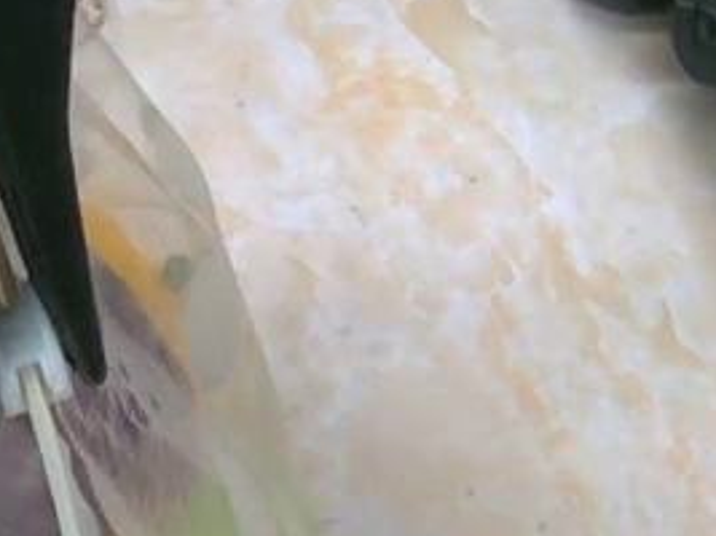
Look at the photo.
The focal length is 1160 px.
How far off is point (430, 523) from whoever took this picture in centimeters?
38.1 cm
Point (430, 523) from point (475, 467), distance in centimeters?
2.5 cm
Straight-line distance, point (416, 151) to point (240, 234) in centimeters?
7.3 cm
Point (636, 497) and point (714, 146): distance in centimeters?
14.1 cm
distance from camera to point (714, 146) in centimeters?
46.1 cm
